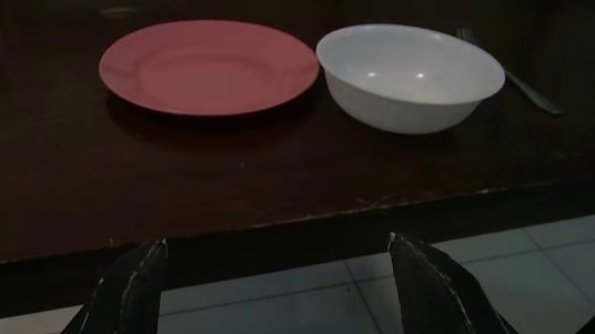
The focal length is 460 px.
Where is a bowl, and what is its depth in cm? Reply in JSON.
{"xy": [401, 79], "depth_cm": 41.1}
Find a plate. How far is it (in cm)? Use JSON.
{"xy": [187, 68], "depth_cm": 43.1}
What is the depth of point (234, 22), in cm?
50.5
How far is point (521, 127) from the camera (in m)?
0.366
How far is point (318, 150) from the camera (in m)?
0.337
